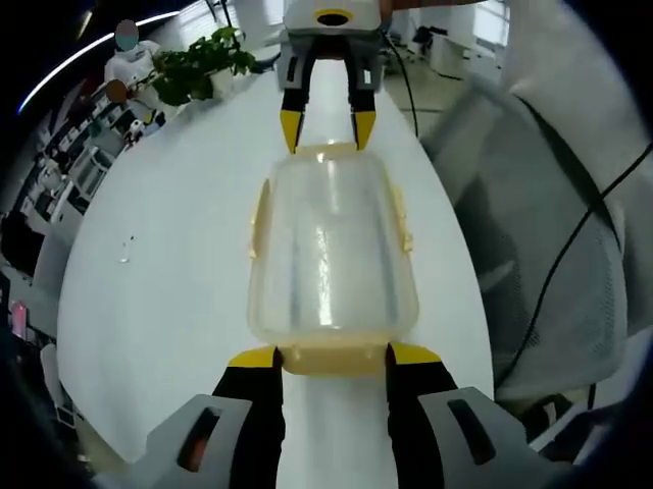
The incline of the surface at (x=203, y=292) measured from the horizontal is 0°.
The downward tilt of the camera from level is 62°.
